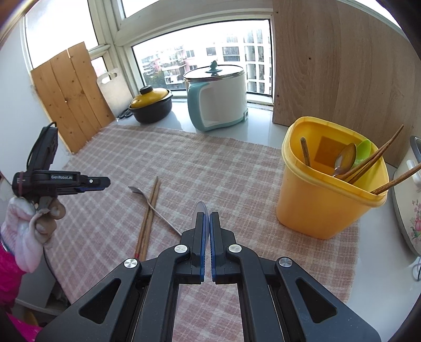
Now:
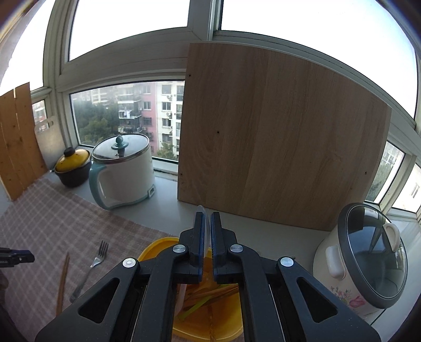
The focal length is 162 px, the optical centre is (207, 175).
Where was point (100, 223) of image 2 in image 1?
[195, 144]
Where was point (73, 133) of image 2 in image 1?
[140, 82]
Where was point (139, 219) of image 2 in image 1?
[239, 137]
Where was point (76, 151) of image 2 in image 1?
[154, 89]
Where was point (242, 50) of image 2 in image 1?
out of view
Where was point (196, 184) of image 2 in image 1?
[292, 104]
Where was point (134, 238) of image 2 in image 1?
[239, 153]
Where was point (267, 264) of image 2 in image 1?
on the gripper
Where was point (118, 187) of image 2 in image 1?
[218, 106]
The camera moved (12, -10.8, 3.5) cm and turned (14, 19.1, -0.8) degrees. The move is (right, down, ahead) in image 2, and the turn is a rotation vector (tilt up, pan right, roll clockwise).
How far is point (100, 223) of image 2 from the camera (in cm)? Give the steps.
Match in image 1: (195, 144)
Lens distortion: too large to triangulate
Depth by eye: about 34.5 cm
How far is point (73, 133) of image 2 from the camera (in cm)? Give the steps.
Match in image 1: (140, 82)
Lens distortion: too large to triangulate
Depth by eye: about 59.5 cm
